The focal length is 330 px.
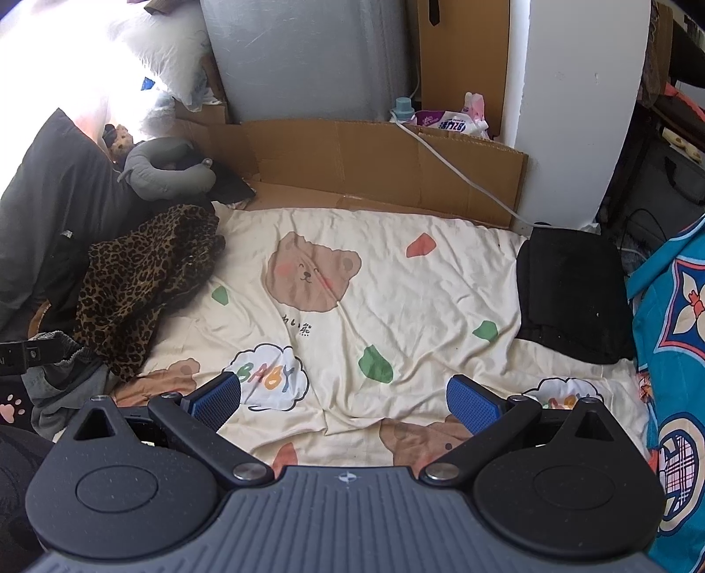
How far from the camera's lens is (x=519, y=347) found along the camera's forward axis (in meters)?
0.36

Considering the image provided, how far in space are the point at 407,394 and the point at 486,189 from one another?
0.34 meters

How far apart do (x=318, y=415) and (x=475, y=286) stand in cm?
26.7

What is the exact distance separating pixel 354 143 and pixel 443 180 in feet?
0.54

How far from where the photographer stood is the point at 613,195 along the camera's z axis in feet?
2.13

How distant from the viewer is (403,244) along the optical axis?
0.50 meters

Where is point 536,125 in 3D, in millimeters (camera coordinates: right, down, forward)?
(253, -234, 345)

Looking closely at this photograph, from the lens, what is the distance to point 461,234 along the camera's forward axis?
0.48 metres

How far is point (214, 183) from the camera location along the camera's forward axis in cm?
63.8

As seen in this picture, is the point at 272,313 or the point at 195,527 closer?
the point at 195,527

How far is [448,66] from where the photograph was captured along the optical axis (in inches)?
20.06

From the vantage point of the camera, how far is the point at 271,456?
13.09 inches

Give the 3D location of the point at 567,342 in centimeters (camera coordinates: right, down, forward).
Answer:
(27.3, 5.4, 34.4)

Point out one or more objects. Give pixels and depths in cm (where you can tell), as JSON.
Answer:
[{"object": "white cable", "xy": [453, 168]}, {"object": "folded black garment", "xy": [568, 286], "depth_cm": 37.4}]

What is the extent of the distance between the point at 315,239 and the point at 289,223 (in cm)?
7.1

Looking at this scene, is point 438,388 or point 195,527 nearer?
point 195,527

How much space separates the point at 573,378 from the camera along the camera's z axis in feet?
1.05

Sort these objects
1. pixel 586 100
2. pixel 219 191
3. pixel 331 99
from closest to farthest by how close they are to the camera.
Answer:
pixel 586 100
pixel 331 99
pixel 219 191
